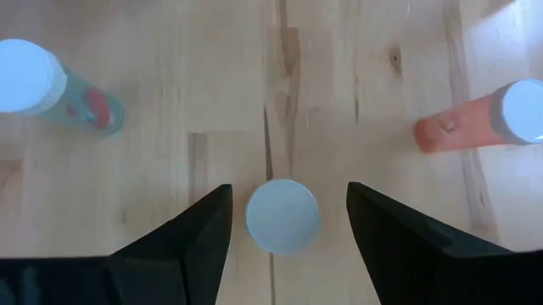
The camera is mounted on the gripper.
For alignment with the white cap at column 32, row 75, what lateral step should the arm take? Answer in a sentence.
Taken left-right from the claw, the white cap at column 32, row 75 is located 92 millimetres to the left.
